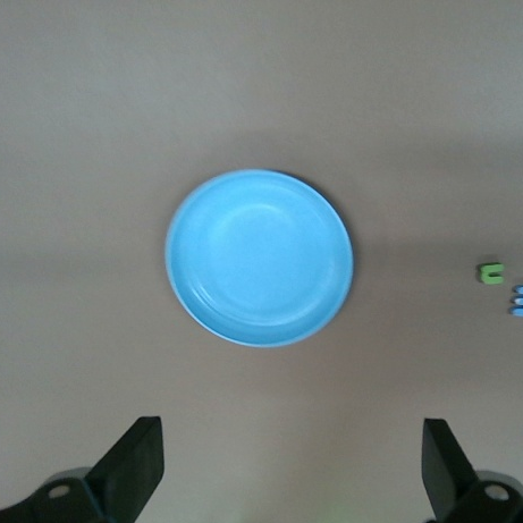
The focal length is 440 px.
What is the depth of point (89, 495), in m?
0.104
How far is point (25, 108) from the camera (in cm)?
44.4
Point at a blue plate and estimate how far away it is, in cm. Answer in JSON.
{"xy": [260, 249], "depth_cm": 49.1}
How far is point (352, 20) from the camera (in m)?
0.420
